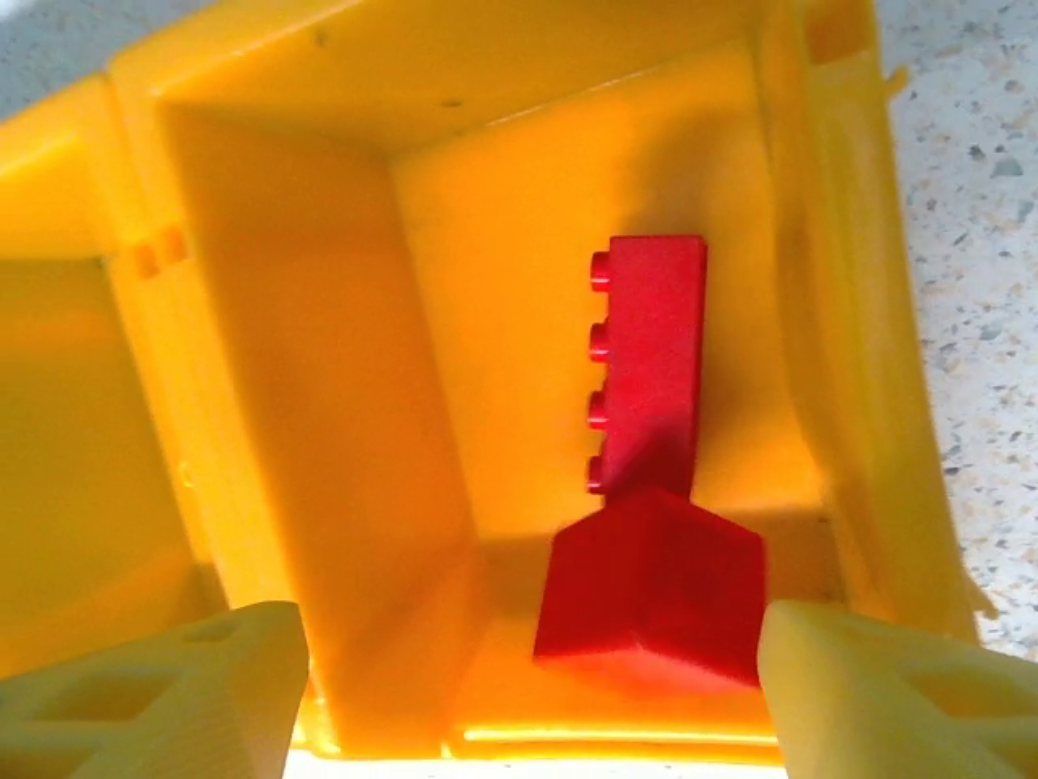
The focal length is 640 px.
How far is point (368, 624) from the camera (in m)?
0.140
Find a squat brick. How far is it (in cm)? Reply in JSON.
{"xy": [649, 593], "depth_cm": 11.4}
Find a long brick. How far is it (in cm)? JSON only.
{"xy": [652, 365], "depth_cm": 13.7}
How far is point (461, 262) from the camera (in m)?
0.178
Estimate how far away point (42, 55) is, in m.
0.217
